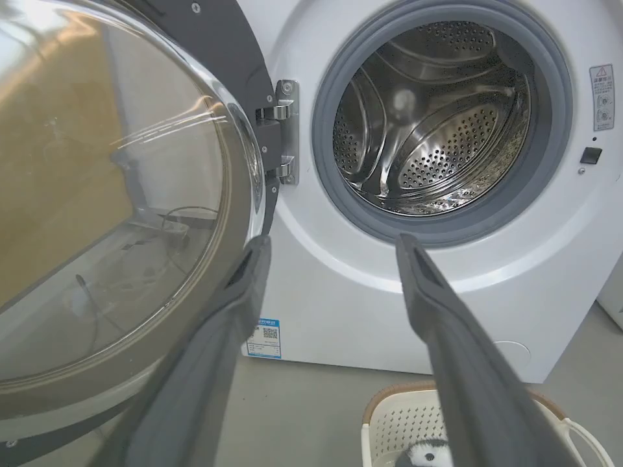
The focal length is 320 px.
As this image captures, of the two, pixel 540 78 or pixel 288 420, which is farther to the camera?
pixel 288 420

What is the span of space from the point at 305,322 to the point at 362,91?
53.3 centimetres

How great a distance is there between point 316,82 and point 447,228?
0.287 metres

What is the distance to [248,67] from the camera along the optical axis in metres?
0.322

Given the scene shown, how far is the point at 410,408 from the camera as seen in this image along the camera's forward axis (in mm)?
474

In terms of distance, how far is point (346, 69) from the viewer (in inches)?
15.00

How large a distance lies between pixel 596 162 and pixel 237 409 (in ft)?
2.285

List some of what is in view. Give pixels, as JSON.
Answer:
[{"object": "door", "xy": [76, 215]}]

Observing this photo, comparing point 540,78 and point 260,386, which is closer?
point 540,78

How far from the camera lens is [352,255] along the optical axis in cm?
51.4

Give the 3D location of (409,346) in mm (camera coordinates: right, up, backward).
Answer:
(180, -209, -573)

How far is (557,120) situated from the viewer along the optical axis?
1.192 ft

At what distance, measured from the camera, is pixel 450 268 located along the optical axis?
497 millimetres

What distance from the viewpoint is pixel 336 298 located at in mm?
543

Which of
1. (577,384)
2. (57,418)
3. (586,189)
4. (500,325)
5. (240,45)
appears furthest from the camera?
(577,384)

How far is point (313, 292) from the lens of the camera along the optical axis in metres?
0.543

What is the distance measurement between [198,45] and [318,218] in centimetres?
28.2

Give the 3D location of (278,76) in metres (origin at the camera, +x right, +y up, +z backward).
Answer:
(-0.044, 0.199, -0.400)
